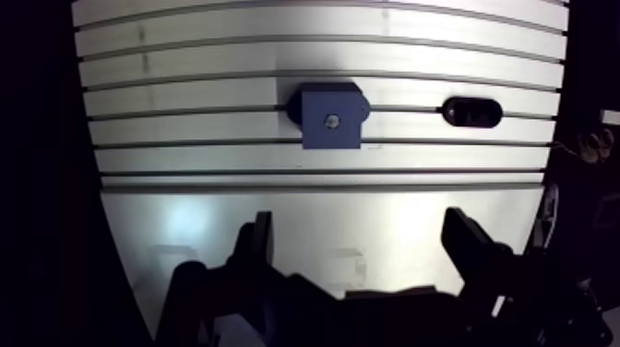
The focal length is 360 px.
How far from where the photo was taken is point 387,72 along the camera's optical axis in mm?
478

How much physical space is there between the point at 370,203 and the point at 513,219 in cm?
28.4

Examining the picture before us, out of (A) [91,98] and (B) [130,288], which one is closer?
(A) [91,98]

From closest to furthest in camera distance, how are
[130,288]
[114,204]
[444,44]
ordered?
1. [444,44]
2. [114,204]
3. [130,288]

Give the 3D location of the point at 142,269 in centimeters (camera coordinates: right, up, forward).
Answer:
(-29.5, -17.6, 61.6)

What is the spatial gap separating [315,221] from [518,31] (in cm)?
45.0

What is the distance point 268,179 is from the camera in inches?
21.52

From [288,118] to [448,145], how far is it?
0.253 m

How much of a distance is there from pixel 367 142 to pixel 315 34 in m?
0.176

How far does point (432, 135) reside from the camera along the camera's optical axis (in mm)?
510

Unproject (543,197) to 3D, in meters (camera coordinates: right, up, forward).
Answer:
(0.464, -0.037, 0.546)

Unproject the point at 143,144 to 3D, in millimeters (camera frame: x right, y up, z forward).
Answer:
(-244, 52, 527)

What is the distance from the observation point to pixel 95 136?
0.515m

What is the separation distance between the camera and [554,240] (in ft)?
5.821

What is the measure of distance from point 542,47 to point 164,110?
60.5 cm

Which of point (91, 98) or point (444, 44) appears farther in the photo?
point (91, 98)

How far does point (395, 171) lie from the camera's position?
54.1cm

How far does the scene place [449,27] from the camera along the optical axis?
0.439 meters

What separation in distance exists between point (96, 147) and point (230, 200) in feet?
0.818

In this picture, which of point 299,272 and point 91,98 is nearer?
point 91,98

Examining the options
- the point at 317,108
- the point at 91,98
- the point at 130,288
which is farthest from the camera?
the point at 130,288

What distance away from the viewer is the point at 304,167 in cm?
53.6

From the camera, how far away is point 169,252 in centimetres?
59.7
